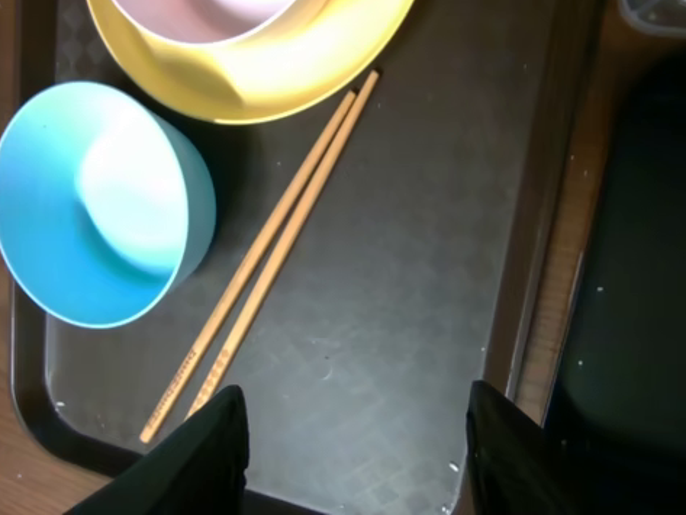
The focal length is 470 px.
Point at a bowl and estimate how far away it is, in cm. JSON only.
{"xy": [193, 19], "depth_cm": 23.7}
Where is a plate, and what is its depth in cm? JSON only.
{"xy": [247, 81], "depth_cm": 24.7}
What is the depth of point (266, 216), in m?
0.256
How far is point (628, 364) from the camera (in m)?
0.217
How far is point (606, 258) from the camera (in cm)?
21.4
